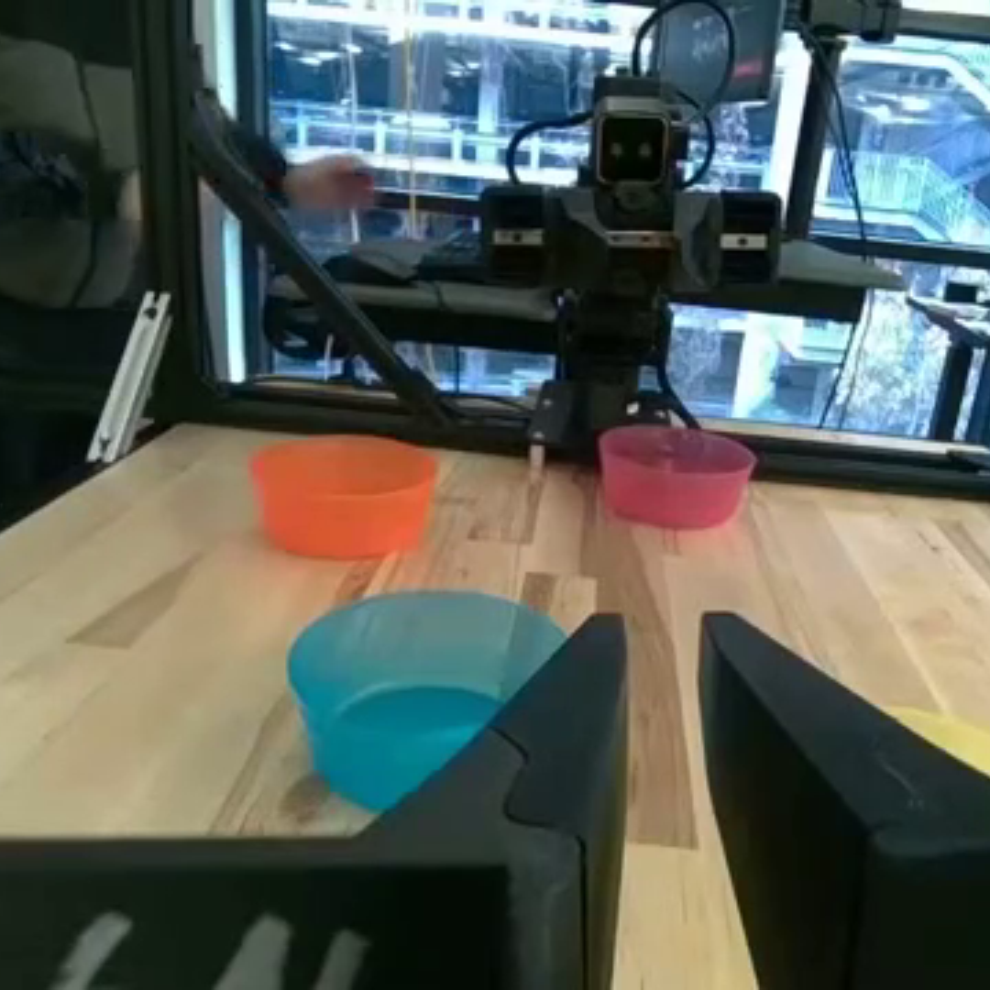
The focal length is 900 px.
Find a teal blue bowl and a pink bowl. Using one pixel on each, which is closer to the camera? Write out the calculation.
Teal blue bowl: pixel (416, 661), depth ≈ 41.2 cm
Pink bowl: pixel (691, 499), depth ≈ 64.6 cm
Compare the depths: 41.2 < 64.6
Closer to the camera: teal blue bowl
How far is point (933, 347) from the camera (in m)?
3.211
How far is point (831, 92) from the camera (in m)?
1.478
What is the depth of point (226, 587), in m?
0.506
